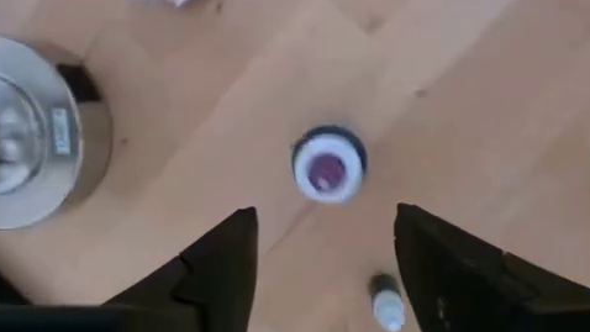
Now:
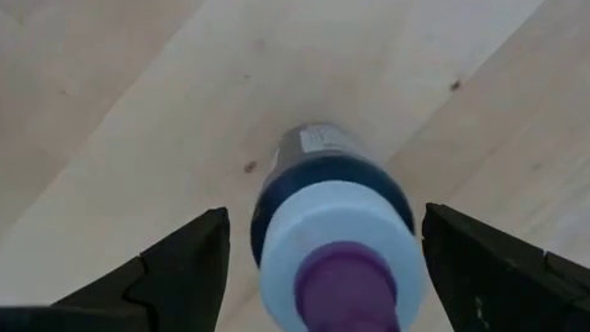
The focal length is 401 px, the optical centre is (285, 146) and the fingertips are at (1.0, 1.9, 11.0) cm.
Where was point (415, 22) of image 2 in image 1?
[393, 55]
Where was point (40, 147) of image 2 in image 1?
[169, 135]
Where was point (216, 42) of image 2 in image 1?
[273, 72]
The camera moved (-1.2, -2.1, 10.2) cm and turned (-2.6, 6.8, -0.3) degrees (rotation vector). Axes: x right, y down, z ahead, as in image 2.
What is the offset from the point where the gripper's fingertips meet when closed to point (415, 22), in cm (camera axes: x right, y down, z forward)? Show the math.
Match in image 1: (393, 55)
Lens distortion: small
Without the rotation = (393, 55) rotated by (2.6, -6.8, 0.3) degrees = (345, 39)
Disparity in x = 345 - 415 = -70 px
Pixels from centre = 345 - 285 = 60 px
Depth = (focal length * move right - pixels from centre * move ahead) / disparity = (401 * (-1.2) - 60 * 10.2) / (-70) = (-481.2 - 612) / (-70) = -1093.2 / (-70) = 15.6 cm
Right of the camera = (x - centre x) * depth / focal length = (415 - 285) * 15.6 / 401 = 5.1 cm
Down from the camera = (y - centre y) * depth / focal length = (22 - 146) * 15.6 / 401 = -4.8 cm
Offset = (right, down, depth) - fingertips = (5.1, -4.8, 15.6) - (1.0, 1.9, 11.0) = (4.1, -6.7, 4.6) cm
Between the fingers? no
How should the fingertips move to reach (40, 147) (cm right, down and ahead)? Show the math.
Match in image 1: (169, 135)
Lens distortion: small
Without the rotation = (169, 135) rotated by (2.6, -6.8, 0.3) degrees = (115, 115)
Disparity in x = 115 - 40 = 75 px
Pixels from centre = 115 - 285 = -170 px
Depth = (focal length * move right - pixels from centre * move ahead) / disparity = (401 * (-1.2) - (-170) * 10.2) / 75 = (-481.2 - (-1734)) / 75 = 1252.8 / 75 = 16.7 cm
Right of the camera ~ -10.4 cm
Down from the camera ~ 0.1 cm
Offset = (right, down, depth) - fingertips = (-10.4, 0.1, 16.7) - (1.0, 1.9, 11.0) = (-11.4, -1.8, 5.7) cm
Between the fingers? no
